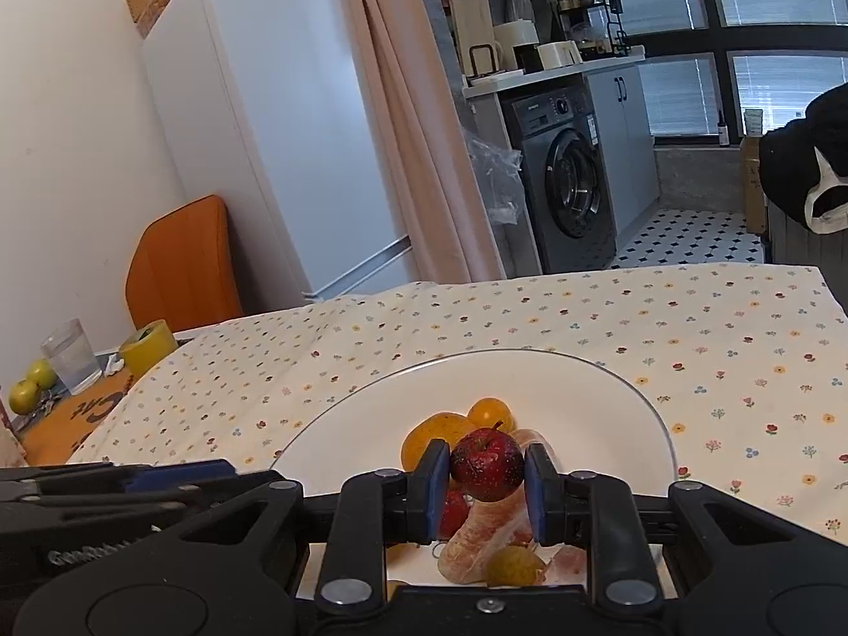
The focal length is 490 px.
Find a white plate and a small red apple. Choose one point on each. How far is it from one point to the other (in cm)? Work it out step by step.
White plate: at (593, 416), depth ~ 24.0 cm
Small red apple: at (484, 459), depth ~ 13.2 cm
Offset in the image plane ~ 5.4 cm
Depth offset = 24.0 - 13.2 = 10.8 cm
Distance = sqrt(offset in the image plane**2 + depth offset**2) = sqrt(5.4**2 + 10.8**2) = 12.1 cm
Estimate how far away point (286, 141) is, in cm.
92.7
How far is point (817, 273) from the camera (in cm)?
34.7
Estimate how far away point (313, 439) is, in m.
0.263
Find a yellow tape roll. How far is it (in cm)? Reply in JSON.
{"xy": [153, 342], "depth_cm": 50.9}
